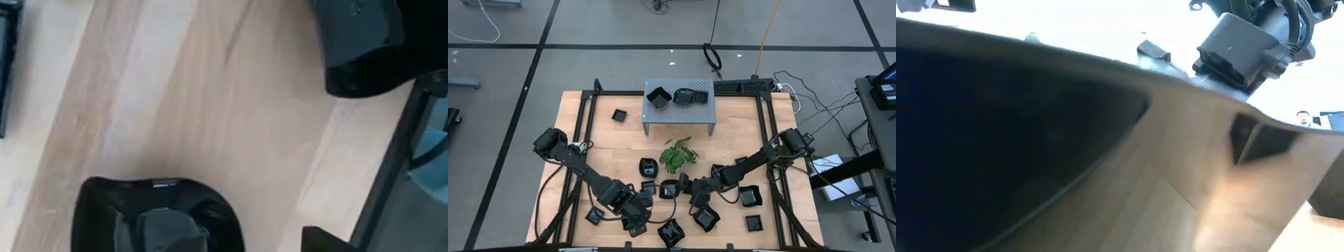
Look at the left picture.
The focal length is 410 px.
camera depth of the rounded wavy plate near (135, 242) (m):
0.19
camera depth of pixel (137, 181) (m):
0.20
farthest of pixel (36, 20) and pixel (325, 119):
pixel (325, 119)
pixel (130, 152) distance to camera (m):
0.21
